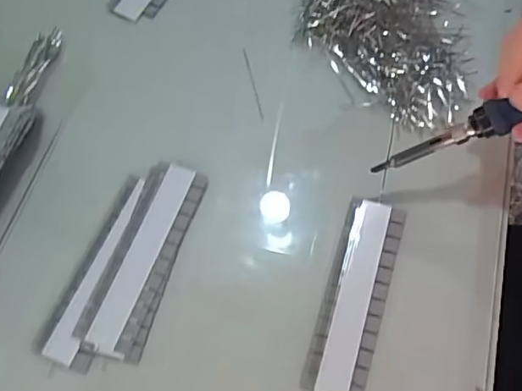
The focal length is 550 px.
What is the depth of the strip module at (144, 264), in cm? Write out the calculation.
Edges: (181, 166), (106, 357)
Physical span ≈ 13.8 cm
Apparent span = √((181 − 106)² + (357 − 166)²) = 205 px
Depth = focal length × physical span ÷ apparent span = 550 × 13.8 ÷ 205 = 37.0 cm
